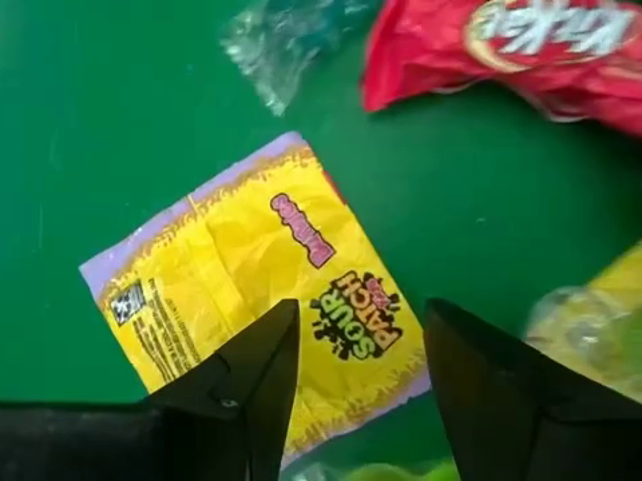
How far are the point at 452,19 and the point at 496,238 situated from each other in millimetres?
54

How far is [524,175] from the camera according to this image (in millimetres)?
112

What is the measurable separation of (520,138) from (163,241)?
0.102 m

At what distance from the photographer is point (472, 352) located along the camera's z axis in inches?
3.01

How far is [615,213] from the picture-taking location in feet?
0.352

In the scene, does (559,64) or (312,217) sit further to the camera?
(312,217)

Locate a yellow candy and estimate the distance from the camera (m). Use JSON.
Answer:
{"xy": [262, 289], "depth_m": 0.117}

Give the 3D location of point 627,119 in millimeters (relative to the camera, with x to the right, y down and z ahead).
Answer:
(67, -26, 96)

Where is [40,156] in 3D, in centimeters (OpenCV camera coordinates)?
(-9.3, -2.8, 14.0)

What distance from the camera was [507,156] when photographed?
4.45 inches

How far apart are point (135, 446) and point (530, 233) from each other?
103mm

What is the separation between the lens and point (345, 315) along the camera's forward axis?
114mm

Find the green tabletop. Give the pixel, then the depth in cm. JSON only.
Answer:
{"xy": [34, 120], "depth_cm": 14.2}

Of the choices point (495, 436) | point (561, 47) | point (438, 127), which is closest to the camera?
point (495, 436)

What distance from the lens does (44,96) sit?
14.2cm

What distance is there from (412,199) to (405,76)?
0.103ft

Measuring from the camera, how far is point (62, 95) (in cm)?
14.1

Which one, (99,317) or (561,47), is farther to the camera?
(99,317)

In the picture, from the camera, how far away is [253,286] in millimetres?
117
